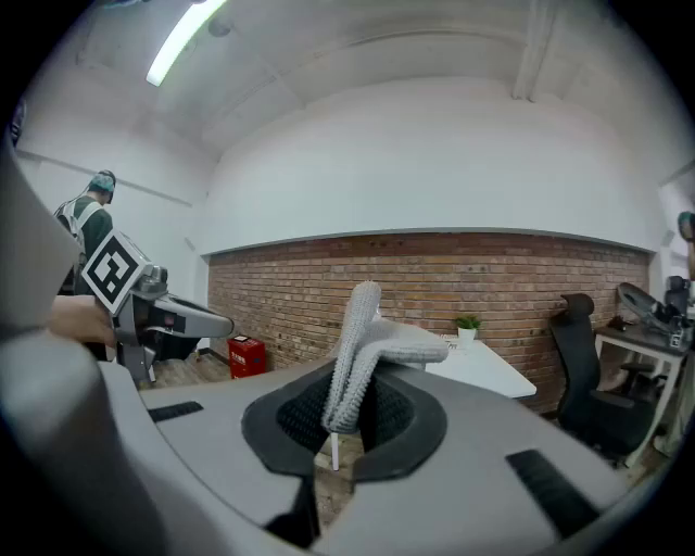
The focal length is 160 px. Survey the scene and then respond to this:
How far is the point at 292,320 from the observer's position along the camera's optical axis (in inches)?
52.58

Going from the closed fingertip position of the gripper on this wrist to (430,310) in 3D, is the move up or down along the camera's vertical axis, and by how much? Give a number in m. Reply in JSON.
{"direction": "down", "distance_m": 0.155}

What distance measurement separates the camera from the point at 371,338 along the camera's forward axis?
3.82 inches

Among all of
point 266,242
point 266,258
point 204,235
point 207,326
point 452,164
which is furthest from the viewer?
point 204,235

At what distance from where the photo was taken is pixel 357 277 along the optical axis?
1.161 m

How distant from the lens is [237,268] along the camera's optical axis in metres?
1.671

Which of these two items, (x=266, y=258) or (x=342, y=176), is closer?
(x=342, y=176)

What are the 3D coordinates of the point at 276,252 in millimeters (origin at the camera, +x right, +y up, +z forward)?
(-690, 235, 1456)

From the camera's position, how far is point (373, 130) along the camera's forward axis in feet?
3.425

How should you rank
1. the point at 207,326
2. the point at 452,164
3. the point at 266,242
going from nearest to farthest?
1. the point at 207,326
2. the point at 452,164
3. the point at 266,242

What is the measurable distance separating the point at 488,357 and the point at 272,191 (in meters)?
1.966

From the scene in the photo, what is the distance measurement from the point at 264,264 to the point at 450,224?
1.578 metres

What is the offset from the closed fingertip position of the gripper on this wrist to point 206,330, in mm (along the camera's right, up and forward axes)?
(-169, -13, 53)

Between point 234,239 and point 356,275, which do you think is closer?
point 356,275

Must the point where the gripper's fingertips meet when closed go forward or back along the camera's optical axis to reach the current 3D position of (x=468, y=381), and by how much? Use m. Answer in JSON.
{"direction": "forward", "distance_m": 0.346}

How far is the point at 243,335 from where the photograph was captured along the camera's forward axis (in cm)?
157.4

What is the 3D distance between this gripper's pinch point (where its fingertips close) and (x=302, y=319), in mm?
1290

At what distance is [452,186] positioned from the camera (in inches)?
32.93

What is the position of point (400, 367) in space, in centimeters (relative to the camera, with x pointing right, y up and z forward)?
(2.9, -5.2, 8.6)

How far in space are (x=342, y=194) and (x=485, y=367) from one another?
127.5 centimetres

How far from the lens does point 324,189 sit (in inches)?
44.88

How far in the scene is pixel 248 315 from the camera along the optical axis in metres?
1.555

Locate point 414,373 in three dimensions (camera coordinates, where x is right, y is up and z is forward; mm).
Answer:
(35, -52, 79)

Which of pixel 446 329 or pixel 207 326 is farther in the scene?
pixel 446 329

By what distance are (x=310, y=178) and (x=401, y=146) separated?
742 millimetres

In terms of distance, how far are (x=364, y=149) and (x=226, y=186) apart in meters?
1.881

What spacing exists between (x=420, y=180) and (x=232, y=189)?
207.2 centimetres
